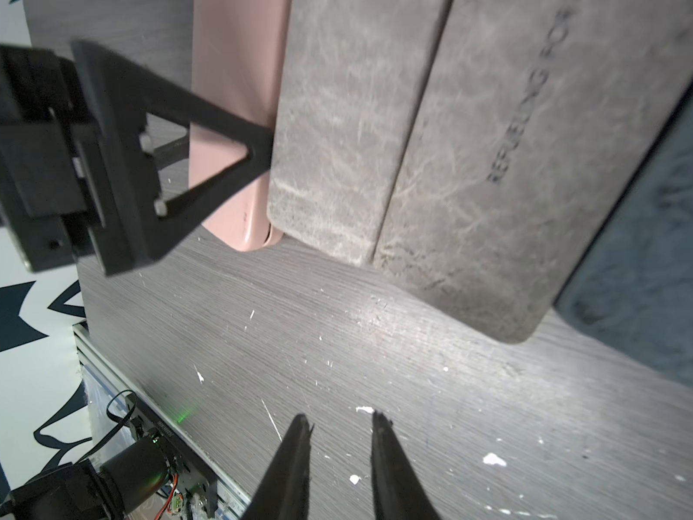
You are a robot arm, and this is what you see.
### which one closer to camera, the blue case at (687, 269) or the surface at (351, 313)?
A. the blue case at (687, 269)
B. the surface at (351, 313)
A

